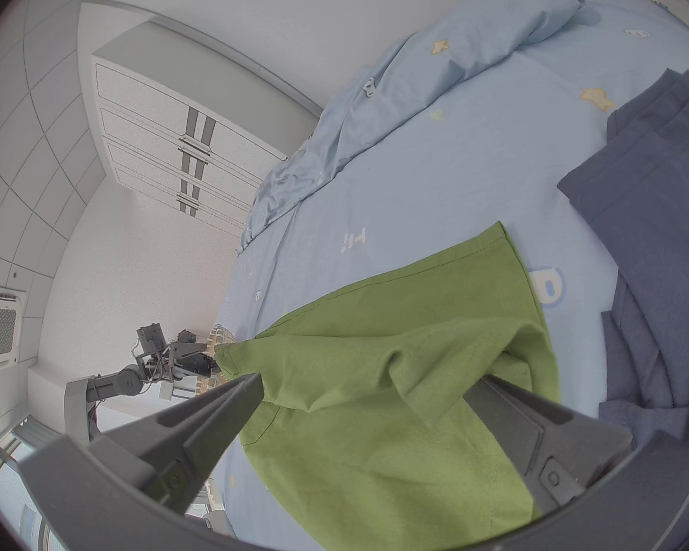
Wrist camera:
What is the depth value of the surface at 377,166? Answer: Approx. 336 mm
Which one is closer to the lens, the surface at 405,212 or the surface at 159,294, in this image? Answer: The surface at 405,212
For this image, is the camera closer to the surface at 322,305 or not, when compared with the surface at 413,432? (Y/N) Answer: N
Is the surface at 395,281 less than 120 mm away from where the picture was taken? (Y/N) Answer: N
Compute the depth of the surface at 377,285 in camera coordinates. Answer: Approx. 231 mm
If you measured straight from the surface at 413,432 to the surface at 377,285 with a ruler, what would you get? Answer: Approx. 145 mm
